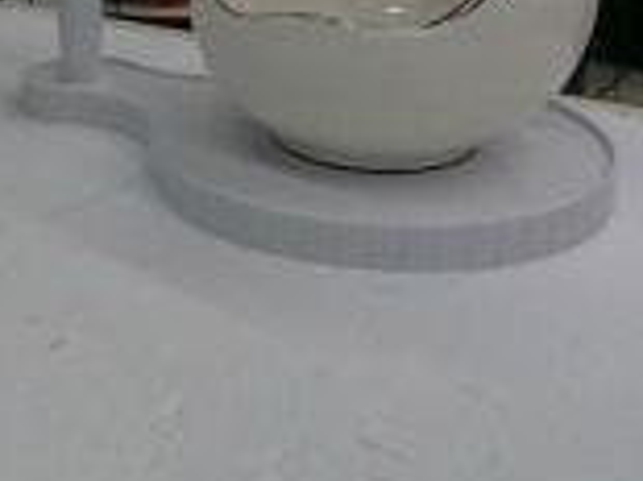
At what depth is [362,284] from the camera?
0.274 metres

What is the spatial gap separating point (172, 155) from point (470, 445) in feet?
0.519

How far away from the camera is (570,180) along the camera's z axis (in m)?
0.317

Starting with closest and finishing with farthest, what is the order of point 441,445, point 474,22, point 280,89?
point 441,445, point 474,22, point 280,89

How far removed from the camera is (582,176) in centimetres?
32.0

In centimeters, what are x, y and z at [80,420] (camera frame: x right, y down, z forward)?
(-5.6, 4.3, 20.7)

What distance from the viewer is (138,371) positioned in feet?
0.743

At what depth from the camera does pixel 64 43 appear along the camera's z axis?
394 mm

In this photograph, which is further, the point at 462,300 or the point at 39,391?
the point at 462,300

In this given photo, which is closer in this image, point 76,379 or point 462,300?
point 76,379

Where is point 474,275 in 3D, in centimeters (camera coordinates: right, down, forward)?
(4.3, 1.0, 28.3)

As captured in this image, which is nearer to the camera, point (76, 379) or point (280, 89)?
point (76, 379)

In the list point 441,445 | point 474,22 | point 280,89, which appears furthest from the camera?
point 280,89

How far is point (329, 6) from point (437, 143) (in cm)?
8.5

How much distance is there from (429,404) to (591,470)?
0.120 feet

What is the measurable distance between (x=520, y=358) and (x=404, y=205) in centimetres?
6.7

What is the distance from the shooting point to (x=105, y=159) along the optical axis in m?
0.351

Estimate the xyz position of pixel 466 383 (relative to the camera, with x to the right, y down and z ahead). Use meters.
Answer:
(0.034, 0.035, 0.233)

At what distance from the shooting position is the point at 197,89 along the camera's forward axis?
39.4 centimetres

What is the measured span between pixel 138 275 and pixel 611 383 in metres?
0.130

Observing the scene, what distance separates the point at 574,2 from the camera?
28.5 centimetres

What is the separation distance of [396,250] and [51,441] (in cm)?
12.4

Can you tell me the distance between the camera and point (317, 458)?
0.669 ft
